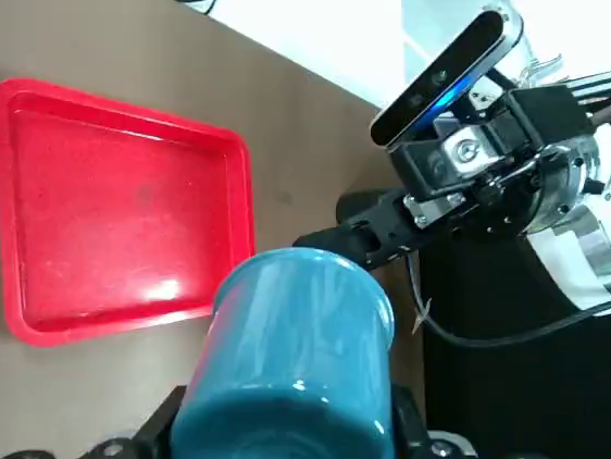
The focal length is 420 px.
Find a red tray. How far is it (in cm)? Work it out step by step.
Pixel: (126, 220)
Edges: (117, 103), (132, 329)
Apparent size = √((132 - 117)² + (329 - 103)²) = 226 px
True size ≈ 25.5 cm
Depth = focal length · true size / apparent size = 420 · 25.5 / 226 = 47.4 cm
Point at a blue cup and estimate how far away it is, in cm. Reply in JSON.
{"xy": [282, 431], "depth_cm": 11.4}
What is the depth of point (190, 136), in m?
0.565
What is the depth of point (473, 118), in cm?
25.5
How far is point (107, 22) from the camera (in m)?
0.497
